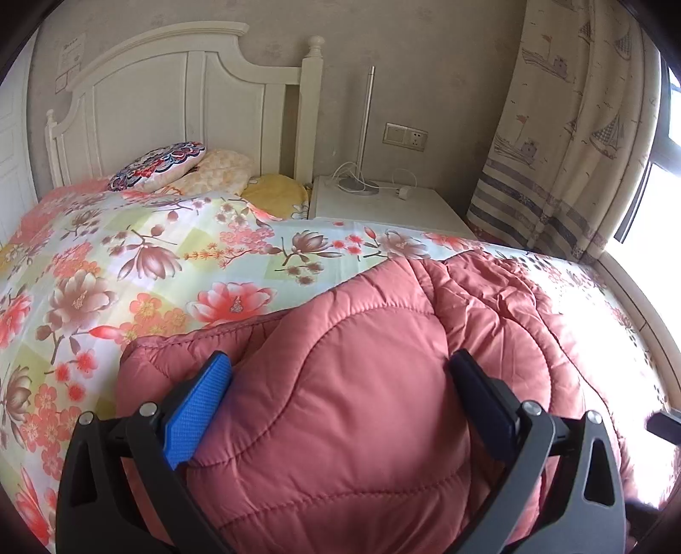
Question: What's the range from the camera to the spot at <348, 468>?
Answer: 0.074 m

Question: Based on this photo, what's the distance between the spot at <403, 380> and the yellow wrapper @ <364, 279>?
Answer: No yellow wrapper visible

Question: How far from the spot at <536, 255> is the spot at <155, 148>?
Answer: 1.335 m

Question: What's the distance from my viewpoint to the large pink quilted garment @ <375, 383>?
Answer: 0.095 m

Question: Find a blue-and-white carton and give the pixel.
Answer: Not in this picture

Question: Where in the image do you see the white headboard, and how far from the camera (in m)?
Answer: <170, 98>, 0.682 m

